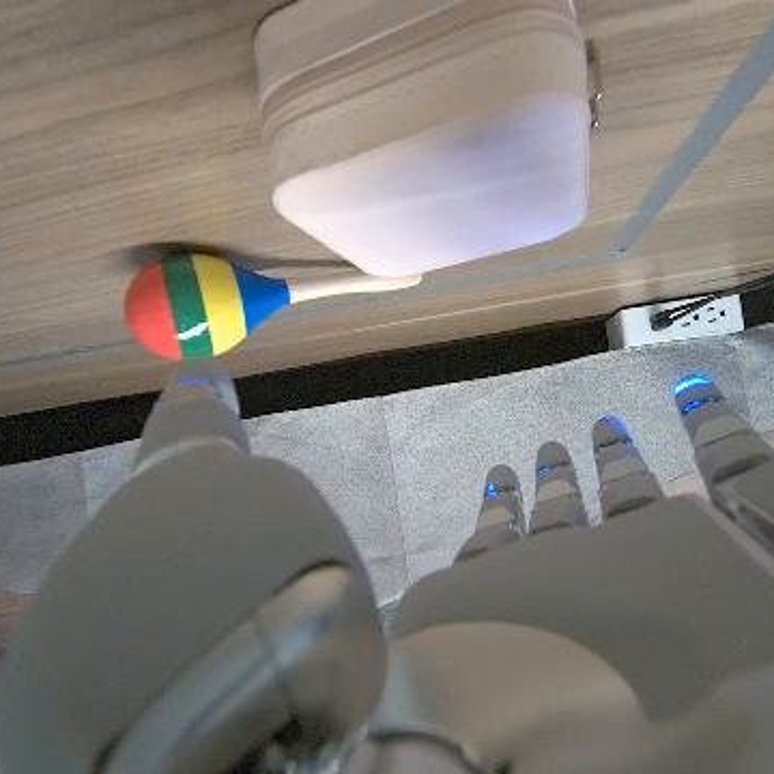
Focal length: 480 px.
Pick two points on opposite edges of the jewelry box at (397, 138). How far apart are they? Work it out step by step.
Physical size ≈ 9.6 cm
Opposite edges: (263, 138), (590, 138)
Size in the image = 590 − 263 = 327 px
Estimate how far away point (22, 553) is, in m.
0.68
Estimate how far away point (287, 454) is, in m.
0.64
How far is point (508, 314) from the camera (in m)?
0.54
